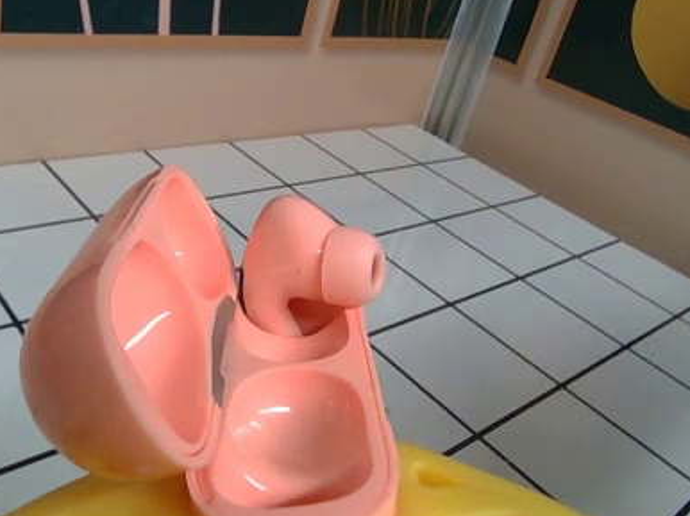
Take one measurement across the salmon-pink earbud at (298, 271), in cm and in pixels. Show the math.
True span ≈ 1.9 cm
Opposite edges: (248, 246), (364, 305)
Span in the image = √((364 − 248)² + (305 − 246)²) = 130 px
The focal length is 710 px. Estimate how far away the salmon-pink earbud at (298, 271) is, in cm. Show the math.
Distance from the camera = focal length × true span / span in the image = 710 × 1.9 / 130 = 10.4 cm
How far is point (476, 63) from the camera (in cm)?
88.4
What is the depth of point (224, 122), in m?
0.717
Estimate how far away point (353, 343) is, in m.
0.094
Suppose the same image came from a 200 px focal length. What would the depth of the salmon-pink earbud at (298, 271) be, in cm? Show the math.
Distance from the camera = focal length × true span / span in the image = 200 × 1.9 / 130 = 2.9 cm
